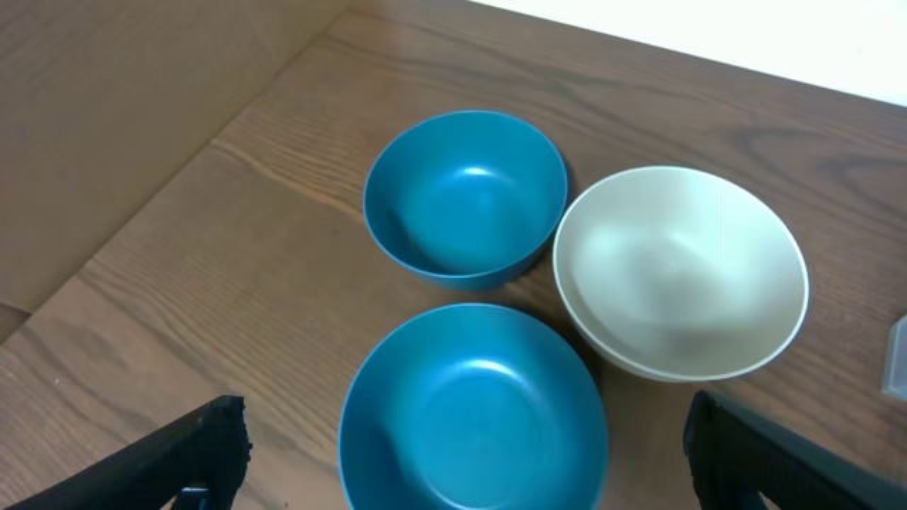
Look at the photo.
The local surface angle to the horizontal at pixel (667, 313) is 2 degrees.
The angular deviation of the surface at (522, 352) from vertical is 26 degrees.
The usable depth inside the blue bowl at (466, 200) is 58 mm.
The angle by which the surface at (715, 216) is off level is 74 degrees.
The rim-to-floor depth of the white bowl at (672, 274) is 65 mm.
